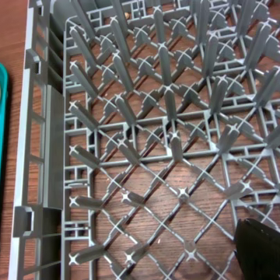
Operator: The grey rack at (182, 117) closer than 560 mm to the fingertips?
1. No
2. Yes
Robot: 2
